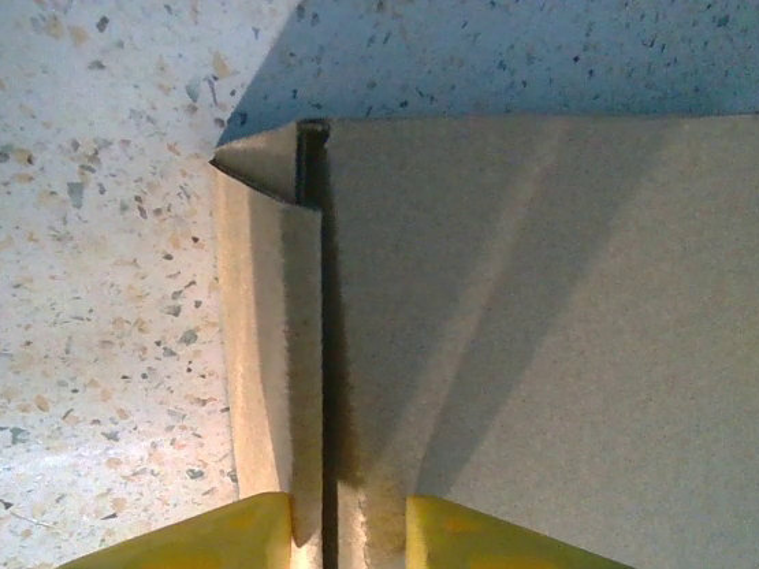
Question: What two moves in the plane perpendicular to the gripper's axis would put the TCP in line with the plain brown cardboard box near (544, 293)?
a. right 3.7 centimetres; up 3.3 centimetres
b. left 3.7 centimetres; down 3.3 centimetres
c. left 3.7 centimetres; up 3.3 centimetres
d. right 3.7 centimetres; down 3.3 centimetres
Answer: a. right 3.7 centimetres; up 3.3 centimetres

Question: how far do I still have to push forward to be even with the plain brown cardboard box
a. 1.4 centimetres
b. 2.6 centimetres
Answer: b. 2.6 centimetres

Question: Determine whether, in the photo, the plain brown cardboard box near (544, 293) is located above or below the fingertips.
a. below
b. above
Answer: b. above

